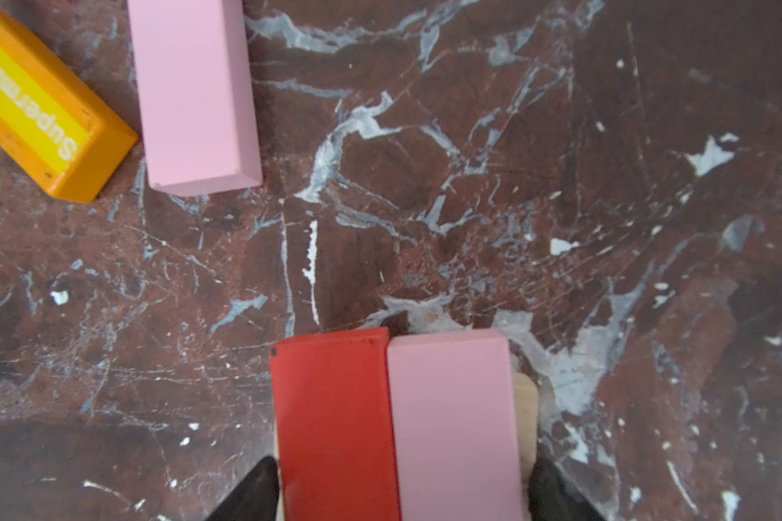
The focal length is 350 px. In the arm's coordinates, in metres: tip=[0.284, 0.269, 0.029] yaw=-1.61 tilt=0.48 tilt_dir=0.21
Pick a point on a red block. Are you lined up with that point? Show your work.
Red block: at (335, 445)
Where the gripper would land: (397, 474)
Error right in the picture ≈ -0.014 m
Error up in the picture ≈ 0.011 m
Picture right, in the arm's axes = (cos(yaw), sin(yaw)) = (cos(-1.61), sin(-1.61)) = (-0.039, -0.999)
Picture up, in the arm's axes = (-sin(yaw), cos(yaw)) = (0.999, -0.039)
Move = error right × picture right + error up × picture up = -0.014 × (-0.039, -0.999) + 0.011 × (0.999, -0.039) = (0.012, 0.014) m
New position = tip + move = (0.284, 0.269) + (0.012, 0.014) = (0.296, 0.283) m
Length of the move = √(0.012² + 0.014²) = 0.018 m
Lined up (within 0.02 m)? 0.018 < 0.02, so yes
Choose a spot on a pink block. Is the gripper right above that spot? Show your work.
Pink block: at (453, 445)
Where the gripper would land: (397, 474)
Error right in the picture ≈ 0.015 m
Error up in the picture ≈ 0.012 m
Picture right, in the arm's axes = (cos(yaw), sin(yaw)) = (cos(-1.61), sin(-1.61)) = (-0.039, -0.999)
Picture up, in the arm's axes = (-sin(yaw), cos(yaw)) = (0.999, -0.039)
Move = error right × picture right + error up × picture up = 0.015 × (-0.039, -0.999) + 0.012 × (0.999, -0.039) = (0.011, -0.015) m
New position = tip + move = (0.284, 0.269) + (0.011, -0.015) = (0.295, 0.254) m
Length of the move = √(0.011² + (-0.015)²) = 0.019 m
Lined up (within 0.02 m)? 0.019 < 0.02, so yes
